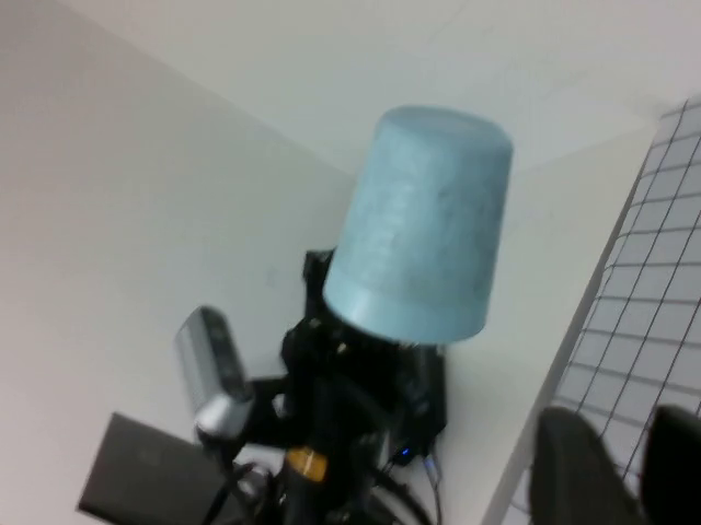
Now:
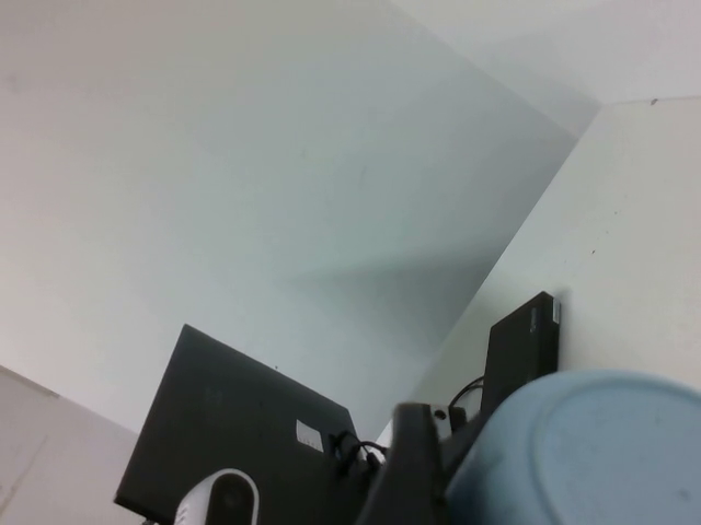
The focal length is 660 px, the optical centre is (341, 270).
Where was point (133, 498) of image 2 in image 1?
[94, 498]
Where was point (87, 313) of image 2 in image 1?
[21, 394]
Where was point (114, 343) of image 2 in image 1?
[48, 422]
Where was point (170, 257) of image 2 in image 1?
[100, 334]
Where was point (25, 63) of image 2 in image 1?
out of view
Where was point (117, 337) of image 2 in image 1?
[51, 416]
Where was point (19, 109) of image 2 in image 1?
out of view
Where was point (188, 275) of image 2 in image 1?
[118, 349]
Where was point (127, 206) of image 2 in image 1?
[60, 290]
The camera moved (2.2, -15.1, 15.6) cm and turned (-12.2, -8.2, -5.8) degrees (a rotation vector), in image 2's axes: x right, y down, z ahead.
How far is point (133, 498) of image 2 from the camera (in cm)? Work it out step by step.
In image 1: (94, 498)
Lens distortion: small
With the camera's turn undone = (94, 498) rotated by (12.2, 8.2, 5.8) degrees = (192, 324)
Shift in y = 324 − 498 = -174 px
Pixels from centre = 324 − 270 = 54 px
Depth = (focal length × move down − pixels from centre × move ahead) ÷ shift = (660 × (-15.1) − 54 × 15.6) ÷ (-174) = (-9966 − 842.4) ÷ (-174) = -10808.4 ÷ (-174) = 62.1 cm
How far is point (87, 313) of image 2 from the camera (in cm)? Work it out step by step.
In image 1: (21, 394)
Lens distortion: small
With the camera's turn undone = (21, 394) rotated by (12.2, 8.2, 5.8) degrees = (131, 223)
Shift in y = 223 − 313 = -90 px
Pixels from centre = 223 − 270 = -47 px
Depth = (focal length × move down − pixels from centre × move ahead) ÷ shift = (660 × (-15.1) − (-47) × 15.6) ÷ (-90) = (-9966 − (-733.2)) ÷ (-90) = -9232.8 ÷ (-90) = 102.6 cm
